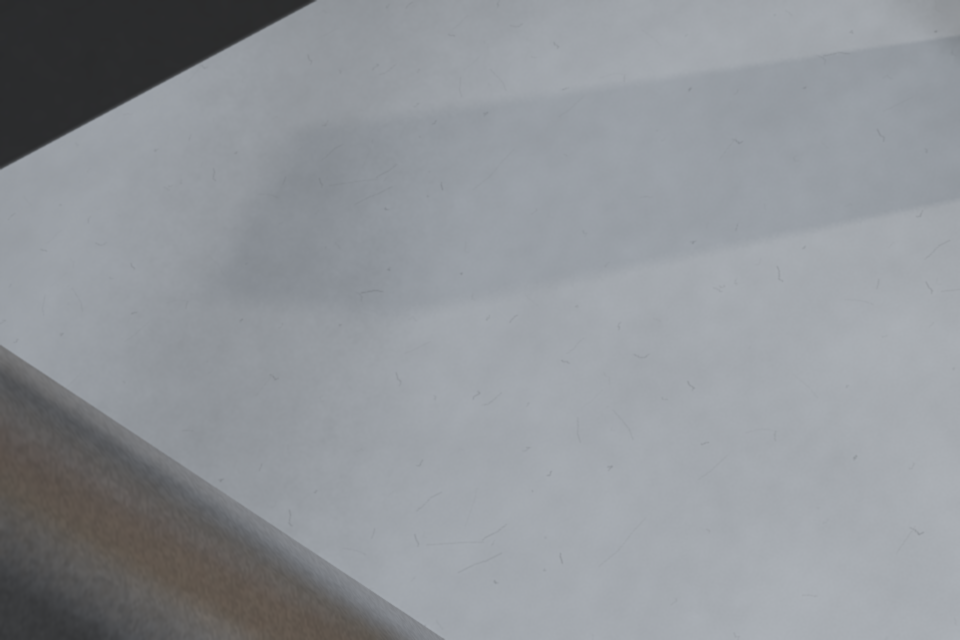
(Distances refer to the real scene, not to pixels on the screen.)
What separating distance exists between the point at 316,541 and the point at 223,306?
158 mm

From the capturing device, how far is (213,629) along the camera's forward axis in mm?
298

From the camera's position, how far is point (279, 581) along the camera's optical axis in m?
0.316

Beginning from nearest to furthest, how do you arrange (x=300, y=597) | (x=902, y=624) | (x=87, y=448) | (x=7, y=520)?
1. (x=7, y=520)
2. (x=87, y=448)
3. (x=300, y=597)
4. (x=902, y=624)

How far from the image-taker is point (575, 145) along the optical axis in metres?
1.119

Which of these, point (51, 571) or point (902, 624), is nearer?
point (51, 571)

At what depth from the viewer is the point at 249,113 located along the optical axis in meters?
1.234

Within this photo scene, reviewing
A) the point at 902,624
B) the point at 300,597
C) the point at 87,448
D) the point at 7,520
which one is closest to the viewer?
the point at 7,520

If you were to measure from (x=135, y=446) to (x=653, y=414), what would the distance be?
2.325 feet

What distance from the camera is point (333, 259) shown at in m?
1.142

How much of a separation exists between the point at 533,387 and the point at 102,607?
763 millimetres

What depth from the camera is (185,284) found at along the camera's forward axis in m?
1.176

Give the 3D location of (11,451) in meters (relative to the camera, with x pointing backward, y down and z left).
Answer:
(-0.272, 0.014, 0.050)

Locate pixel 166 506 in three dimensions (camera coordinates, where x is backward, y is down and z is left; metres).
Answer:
(-0.297, 0.022, 0.037)

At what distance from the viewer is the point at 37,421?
27.9cm

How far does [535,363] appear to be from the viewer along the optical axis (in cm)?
104.9

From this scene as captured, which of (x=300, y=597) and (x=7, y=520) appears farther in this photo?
(x=300, y=597)

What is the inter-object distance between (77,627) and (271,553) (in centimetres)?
4.8

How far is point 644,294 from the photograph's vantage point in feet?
3.431

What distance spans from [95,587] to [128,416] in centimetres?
86.7

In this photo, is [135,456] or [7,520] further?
[135,456]

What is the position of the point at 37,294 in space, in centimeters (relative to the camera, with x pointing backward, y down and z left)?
(-122.0, -1.2, 21.3)

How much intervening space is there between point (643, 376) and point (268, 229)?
0.771 feet
